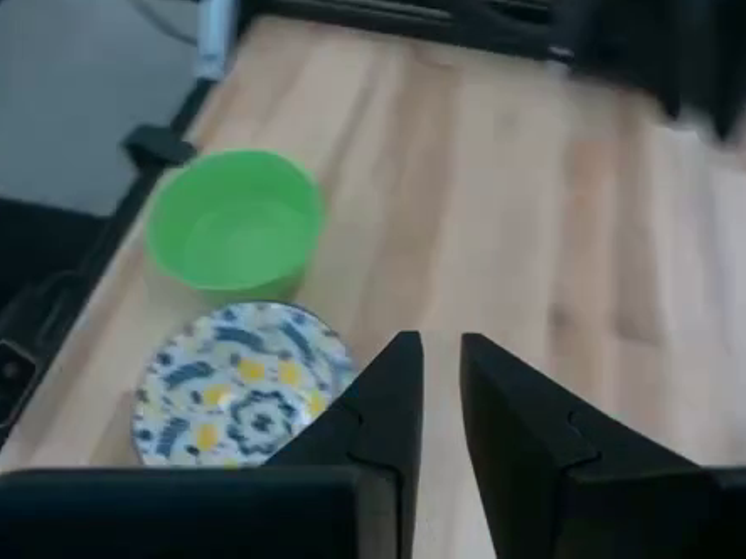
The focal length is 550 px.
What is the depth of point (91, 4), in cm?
58.3
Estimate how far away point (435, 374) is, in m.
0.368
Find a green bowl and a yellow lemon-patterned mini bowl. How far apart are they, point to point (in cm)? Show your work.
Green bowl: at (234, 224), depth ≈ 42.5 cm
Yellow lemon-patterned mini bowl: at (245, 376), depth ≈ 34.9 cm
Difference in the image plane ≈ 10.5 cm
Depth difference = 42.5 − 34.9 = 7.6 cm
Distance = √(difference in the image plane² + depth difference²) = √(10.5² + 7.6²) = 13.0 cm
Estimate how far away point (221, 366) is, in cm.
34.4
